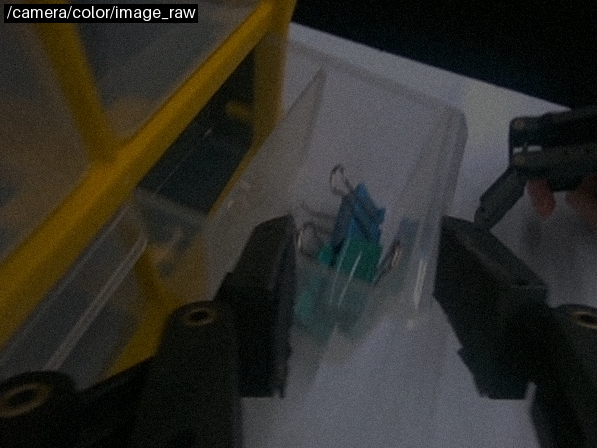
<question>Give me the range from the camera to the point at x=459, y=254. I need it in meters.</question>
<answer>Close to 0.089 m.</answer>
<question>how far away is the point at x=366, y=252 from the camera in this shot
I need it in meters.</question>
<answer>Maybe 0.205 m.</answer>
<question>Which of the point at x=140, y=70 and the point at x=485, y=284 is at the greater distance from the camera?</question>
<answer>The point at x=140, y=70 lies farther out.</answer>
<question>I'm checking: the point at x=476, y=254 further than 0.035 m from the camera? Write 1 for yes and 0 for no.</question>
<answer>1</answer>
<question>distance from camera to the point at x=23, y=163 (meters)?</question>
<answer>Depth: 0.096 m.</answer>
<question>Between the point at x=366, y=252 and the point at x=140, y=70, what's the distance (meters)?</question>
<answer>They're about 0.131 m apart.</answer>
